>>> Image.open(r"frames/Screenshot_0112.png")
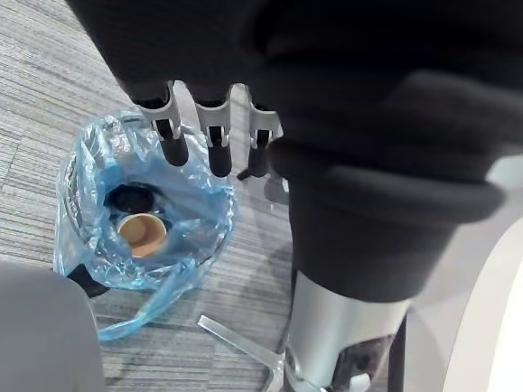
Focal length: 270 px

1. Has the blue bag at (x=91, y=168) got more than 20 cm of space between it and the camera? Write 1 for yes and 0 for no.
1
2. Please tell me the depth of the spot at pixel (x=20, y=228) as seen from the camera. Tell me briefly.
Estimated at 49.0 cm.
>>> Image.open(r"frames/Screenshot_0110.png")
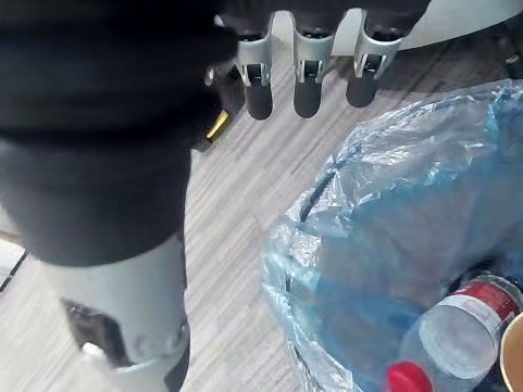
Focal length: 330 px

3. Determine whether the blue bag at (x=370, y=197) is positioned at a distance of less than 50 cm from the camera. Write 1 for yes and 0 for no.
1
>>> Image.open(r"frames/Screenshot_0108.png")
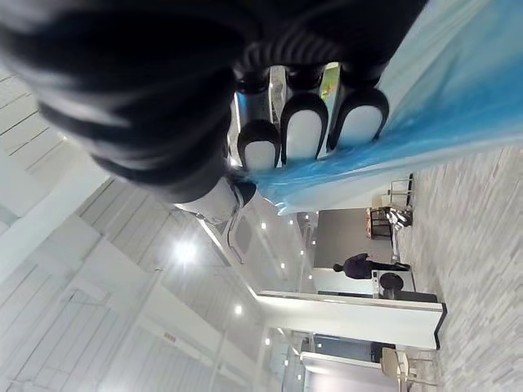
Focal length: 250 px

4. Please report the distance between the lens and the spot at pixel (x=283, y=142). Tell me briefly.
The spot at pixel (x=283, y=142) sits about 10.0 cm away.
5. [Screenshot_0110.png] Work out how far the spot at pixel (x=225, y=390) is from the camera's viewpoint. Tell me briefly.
I'd say 66.5 cm.
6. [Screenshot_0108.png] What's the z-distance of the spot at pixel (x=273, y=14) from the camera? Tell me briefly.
About 4.7 cm.
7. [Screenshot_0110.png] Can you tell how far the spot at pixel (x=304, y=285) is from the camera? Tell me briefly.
It's roughly 22.7 cm from the lens.
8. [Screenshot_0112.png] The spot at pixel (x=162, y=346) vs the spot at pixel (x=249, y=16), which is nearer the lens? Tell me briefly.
The spot at pixel (x=249, y=16) is in front.
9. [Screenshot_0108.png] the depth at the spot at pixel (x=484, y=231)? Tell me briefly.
Around 172.6 cm.
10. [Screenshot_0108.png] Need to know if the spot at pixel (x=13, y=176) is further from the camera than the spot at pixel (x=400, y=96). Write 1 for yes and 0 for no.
1
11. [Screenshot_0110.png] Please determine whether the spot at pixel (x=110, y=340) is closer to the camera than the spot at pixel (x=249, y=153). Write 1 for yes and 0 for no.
1
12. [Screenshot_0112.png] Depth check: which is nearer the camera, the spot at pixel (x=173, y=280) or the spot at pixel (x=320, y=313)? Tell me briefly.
I'd say the spot at pixel (x=320, y=313).
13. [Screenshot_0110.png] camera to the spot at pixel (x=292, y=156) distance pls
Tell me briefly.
Depth: 91.2 cm.
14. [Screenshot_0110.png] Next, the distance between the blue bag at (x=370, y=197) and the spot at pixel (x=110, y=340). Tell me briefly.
It's about 19.8 cm.
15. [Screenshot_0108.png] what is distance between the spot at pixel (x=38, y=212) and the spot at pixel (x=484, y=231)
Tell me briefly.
About 318.1 cm.
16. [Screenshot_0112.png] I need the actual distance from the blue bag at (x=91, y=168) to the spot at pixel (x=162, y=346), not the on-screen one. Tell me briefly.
Just about 40.3 cm.
